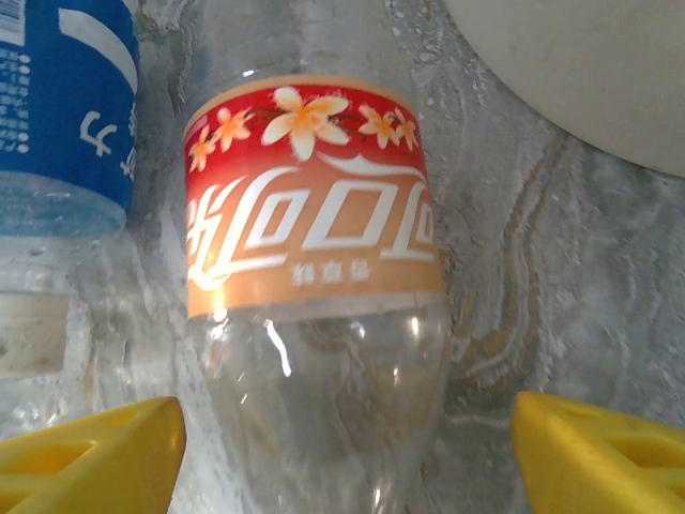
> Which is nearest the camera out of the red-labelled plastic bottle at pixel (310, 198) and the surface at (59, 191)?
the red-labelled plastic bottle at pixel (310, 198)
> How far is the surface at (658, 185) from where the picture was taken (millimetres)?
138 mm
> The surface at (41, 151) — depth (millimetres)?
98 mm
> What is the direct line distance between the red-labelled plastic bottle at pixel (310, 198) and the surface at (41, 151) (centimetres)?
7 cm
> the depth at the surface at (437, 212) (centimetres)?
14 cm
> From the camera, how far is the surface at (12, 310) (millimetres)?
99 mm
